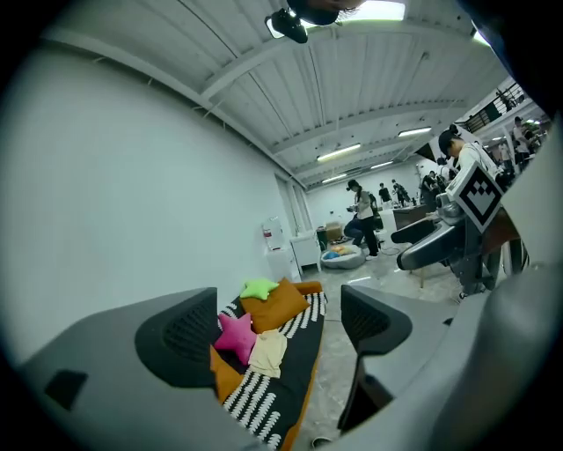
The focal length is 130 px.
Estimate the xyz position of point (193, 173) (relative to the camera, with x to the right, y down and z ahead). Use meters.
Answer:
(-0.875, -0.503, 1.146)

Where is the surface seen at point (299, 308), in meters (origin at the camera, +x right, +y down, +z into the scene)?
(0.178, 0.833, 1.153)

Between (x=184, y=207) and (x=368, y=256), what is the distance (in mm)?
3760

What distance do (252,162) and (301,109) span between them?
1480 millimetres

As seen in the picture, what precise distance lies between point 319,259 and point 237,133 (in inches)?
138.78

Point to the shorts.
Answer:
(266,352)

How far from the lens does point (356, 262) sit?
8.778ft

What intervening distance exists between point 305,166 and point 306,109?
2901mm

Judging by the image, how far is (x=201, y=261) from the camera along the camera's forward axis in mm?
991

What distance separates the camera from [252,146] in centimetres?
292.7

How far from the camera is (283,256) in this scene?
1956 mm

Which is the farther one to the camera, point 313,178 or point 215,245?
point 313,178

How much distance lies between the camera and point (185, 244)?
0.900 m

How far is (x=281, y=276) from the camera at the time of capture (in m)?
1.971

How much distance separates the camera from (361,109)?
2.320 metres

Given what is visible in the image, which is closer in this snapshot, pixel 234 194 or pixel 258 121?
pixel 234 194

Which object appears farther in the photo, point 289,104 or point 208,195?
point 289,104

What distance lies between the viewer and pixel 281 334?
2.938 feet
